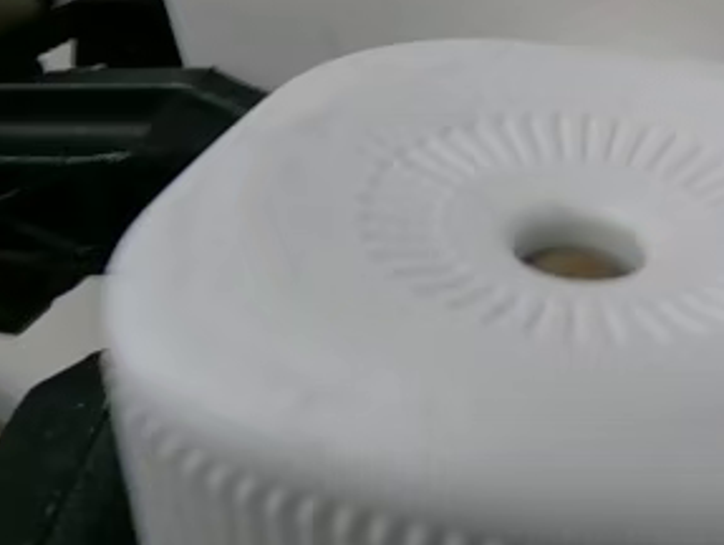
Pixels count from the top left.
In camera coordinates, the surface at x=472, y=132 has a depth of 79 millimeters.
From where the picture was taken, the surface at x=349, y=336 is about 61 millimeters away.
The z-distance from the camera to the surface at x=26, y=140 is 125 millimeters.
Between the surface at x=531, y=266 and the surface at x=16, y=119, the lens is nearest to the surface at x=531, y=266.
The range from the camera to the surface at x=621, y=170 is 76 millimeters.
